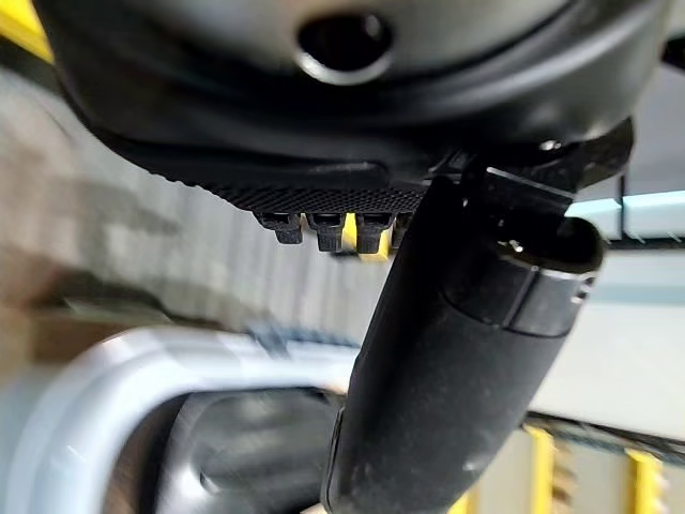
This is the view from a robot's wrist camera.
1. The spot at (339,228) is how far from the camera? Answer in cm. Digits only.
14.8
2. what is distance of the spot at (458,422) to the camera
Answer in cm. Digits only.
6.3
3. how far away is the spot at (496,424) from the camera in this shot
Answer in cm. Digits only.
6.3
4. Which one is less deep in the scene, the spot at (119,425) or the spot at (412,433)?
spot at (412,433)
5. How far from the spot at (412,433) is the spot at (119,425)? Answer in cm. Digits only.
10.9
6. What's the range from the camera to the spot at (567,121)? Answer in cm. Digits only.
4.7
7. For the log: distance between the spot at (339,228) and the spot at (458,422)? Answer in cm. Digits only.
10.2
